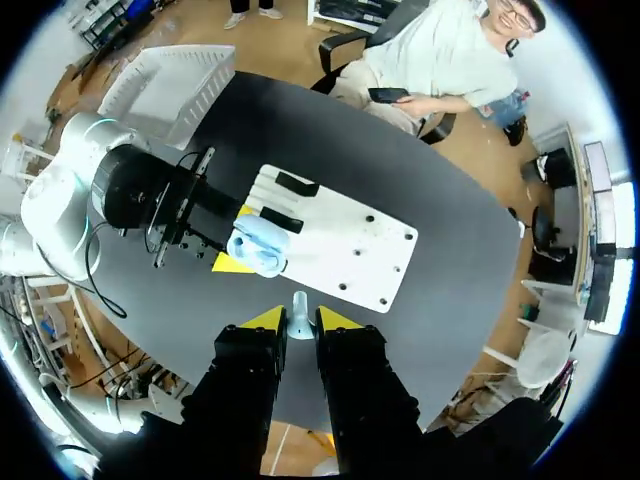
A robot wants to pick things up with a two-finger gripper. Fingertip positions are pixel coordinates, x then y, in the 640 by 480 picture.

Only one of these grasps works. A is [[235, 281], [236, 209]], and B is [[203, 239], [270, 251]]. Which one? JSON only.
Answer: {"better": "A", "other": "too_narrow"}

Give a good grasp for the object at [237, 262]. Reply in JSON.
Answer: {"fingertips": [[233, 282], [235, 209]]}

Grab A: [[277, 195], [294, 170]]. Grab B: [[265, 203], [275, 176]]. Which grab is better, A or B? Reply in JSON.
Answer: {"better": "A", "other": "finger_hits_object"}

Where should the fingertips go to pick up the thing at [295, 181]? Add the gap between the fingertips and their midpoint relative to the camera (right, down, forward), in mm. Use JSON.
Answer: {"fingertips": [[291, 199], [301, 176]], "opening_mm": 42, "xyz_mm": [-19, -74, 336]}

